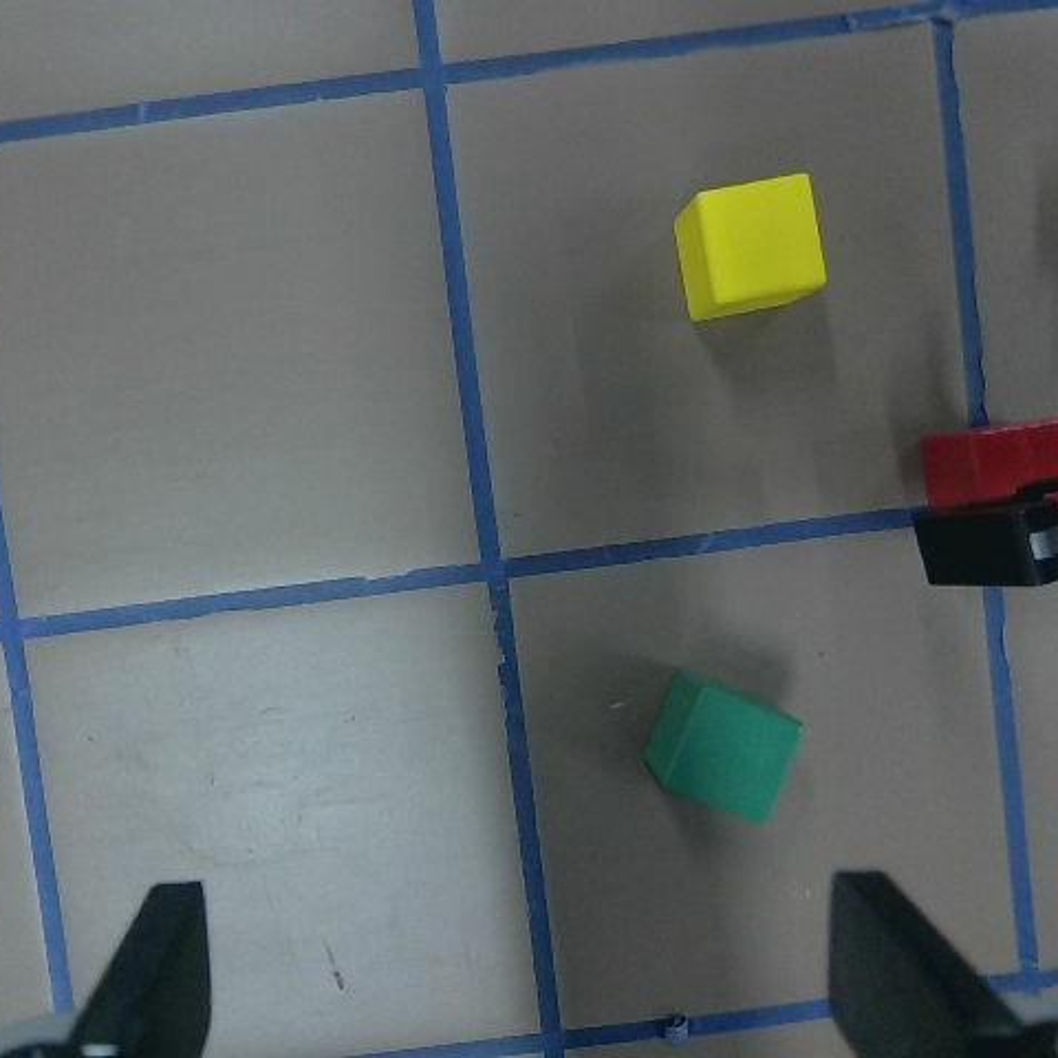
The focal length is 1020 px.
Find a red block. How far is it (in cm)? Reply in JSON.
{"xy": [977, 463], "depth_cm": 45.0}
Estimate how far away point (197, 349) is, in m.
0.496
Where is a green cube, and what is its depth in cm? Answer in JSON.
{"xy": [721, 748], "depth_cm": 45.3}
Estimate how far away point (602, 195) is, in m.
0.492
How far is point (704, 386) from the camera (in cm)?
49.7
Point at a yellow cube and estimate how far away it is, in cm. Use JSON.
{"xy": [746, 236], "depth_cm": 44.5}
